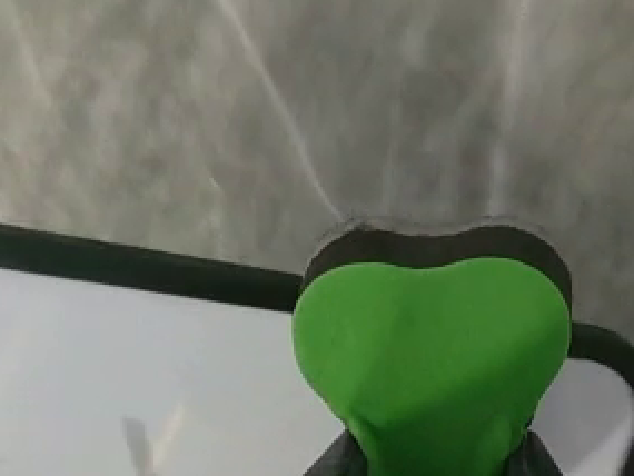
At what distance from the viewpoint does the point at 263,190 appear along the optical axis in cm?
24.4

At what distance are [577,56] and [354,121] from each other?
0.197 ft

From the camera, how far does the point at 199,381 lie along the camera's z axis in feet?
0.550

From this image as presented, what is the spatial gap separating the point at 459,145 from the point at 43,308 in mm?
97

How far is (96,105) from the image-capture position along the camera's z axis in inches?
11.01

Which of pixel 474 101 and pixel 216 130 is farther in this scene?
pixel 216 130

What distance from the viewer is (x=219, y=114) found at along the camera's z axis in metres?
0.251

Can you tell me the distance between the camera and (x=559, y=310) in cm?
10.7

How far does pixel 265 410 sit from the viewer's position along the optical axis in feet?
0.555

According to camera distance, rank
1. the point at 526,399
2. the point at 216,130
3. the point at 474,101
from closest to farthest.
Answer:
the point at 526,399 → the point at 474,101 → the point at 216,130

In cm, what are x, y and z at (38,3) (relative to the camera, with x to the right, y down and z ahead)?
(-8.1, -6.9, 28.9)

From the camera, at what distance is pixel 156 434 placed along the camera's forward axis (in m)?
0.170

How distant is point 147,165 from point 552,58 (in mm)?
129

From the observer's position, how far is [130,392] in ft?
0.551

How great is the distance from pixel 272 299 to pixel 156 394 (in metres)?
0.028

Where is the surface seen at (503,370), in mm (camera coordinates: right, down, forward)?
(24, 17, 111)

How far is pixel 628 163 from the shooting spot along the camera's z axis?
0.181 meters

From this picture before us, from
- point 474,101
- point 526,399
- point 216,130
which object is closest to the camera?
point 526,399

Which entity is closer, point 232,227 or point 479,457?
point 479,457

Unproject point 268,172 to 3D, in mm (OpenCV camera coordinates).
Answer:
(-12, -17, 242)

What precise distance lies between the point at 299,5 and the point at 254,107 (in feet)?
0.096

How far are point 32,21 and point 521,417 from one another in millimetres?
226
